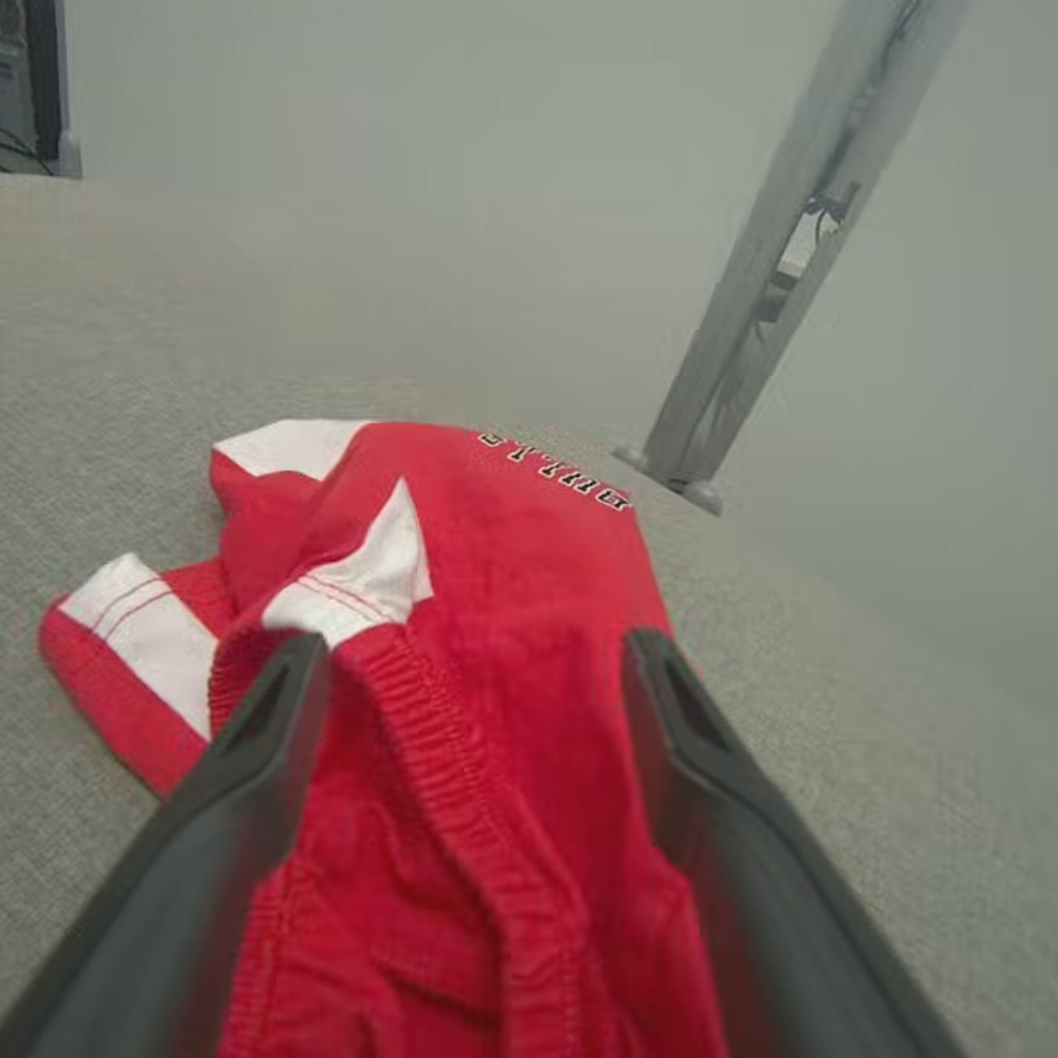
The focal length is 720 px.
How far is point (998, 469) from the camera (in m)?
0.506
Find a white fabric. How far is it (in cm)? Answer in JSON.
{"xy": [121, 604], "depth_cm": 18.1}
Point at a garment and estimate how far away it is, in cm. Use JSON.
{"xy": [473, 923], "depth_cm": 14.4}
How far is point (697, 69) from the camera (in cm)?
53.1
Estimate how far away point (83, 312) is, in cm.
36.1
